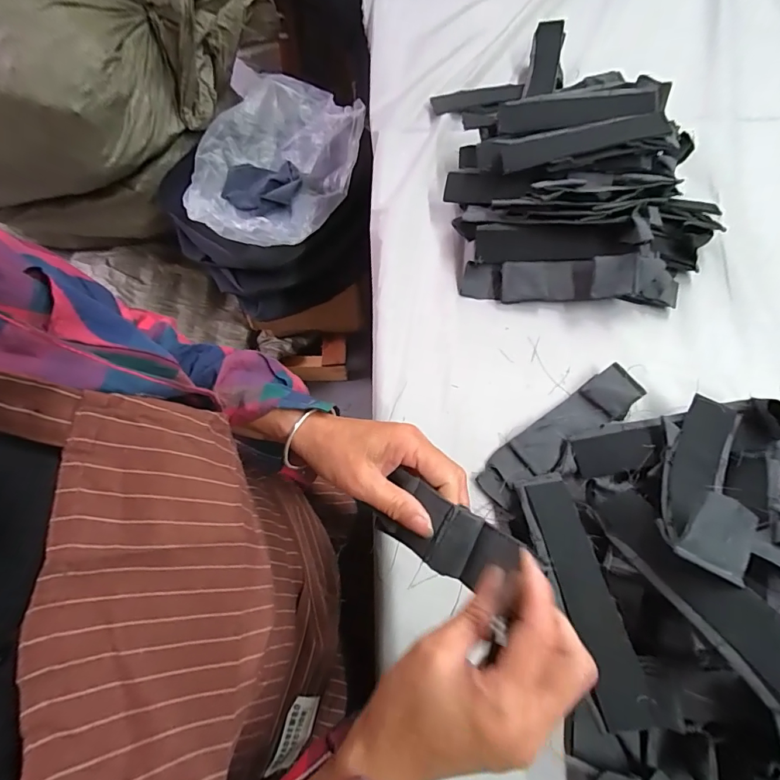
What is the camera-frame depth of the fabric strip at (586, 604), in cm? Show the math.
Opposite edges: (538, 478), (636, 730)
Real size across the view ~ 22.2 cm
Apparent size = sqrt((636 - 538)**2 + (730 - 478)**2) = 270 px
Focal length ~ 430 px
Depth = focal length * real size / apparent size = 430 * 22.2 / 270 = 35.4 cm
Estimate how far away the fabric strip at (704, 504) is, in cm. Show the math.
Opposite edges: (712, 400), (707, 570)
Real size across the view ~ 14.3 cm
Apparent size = sqrt((712 - 707)**2 + (570 - 400)**2) = 170 px
Depth = focal length * real size / apparent size = 430 * 14.3 / 170 = 36.2 cm
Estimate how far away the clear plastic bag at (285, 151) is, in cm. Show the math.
Opposite edges: (302, 81), (247, 244)
Real size across the view ~ 37.3 cm
Apparent size = sqrt((302 - 247)**2 + (244 - 81)**2) = 172 px
Depth = focal length * real size / apparent size = 430 * 37.3 / 172 = 93.2 cm
